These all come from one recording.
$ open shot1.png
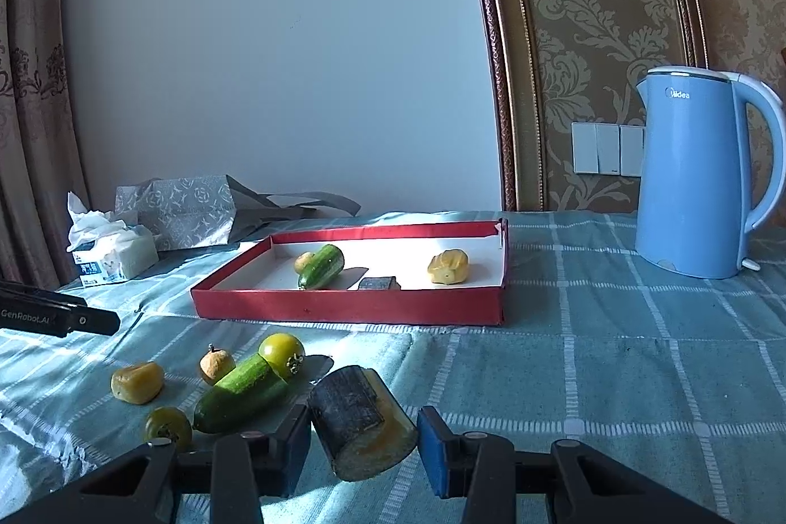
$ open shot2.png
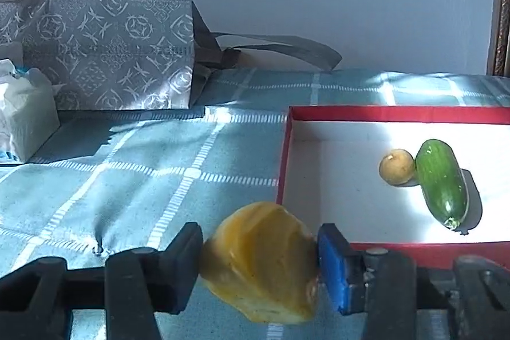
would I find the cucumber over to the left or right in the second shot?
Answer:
right
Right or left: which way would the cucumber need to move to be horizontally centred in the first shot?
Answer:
right
